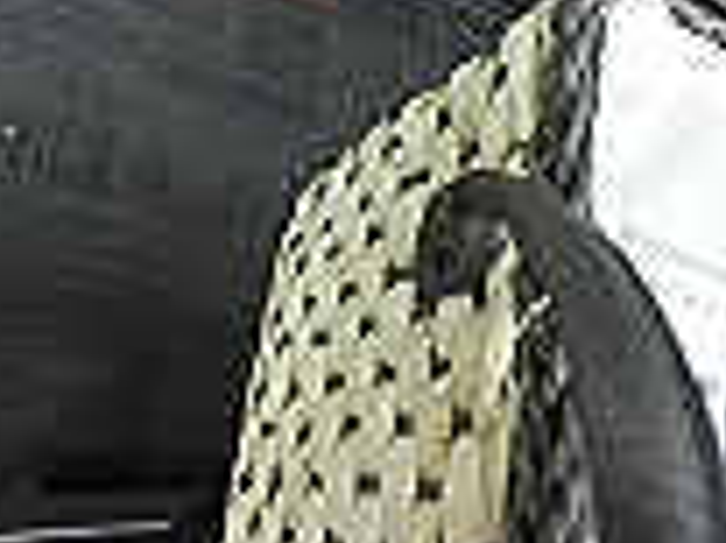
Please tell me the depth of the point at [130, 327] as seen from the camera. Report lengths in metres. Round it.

It's roughly 0.78 m from the lens.

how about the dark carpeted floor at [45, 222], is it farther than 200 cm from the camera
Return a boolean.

false

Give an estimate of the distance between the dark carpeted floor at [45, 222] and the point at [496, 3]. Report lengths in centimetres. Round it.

That's roughly 93 cm.

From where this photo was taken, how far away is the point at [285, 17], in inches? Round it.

Its depth is about 40 in.

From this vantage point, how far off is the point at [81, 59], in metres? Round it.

0.85 m, roughly.

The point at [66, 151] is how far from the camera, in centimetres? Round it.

Depth: 82 cm.

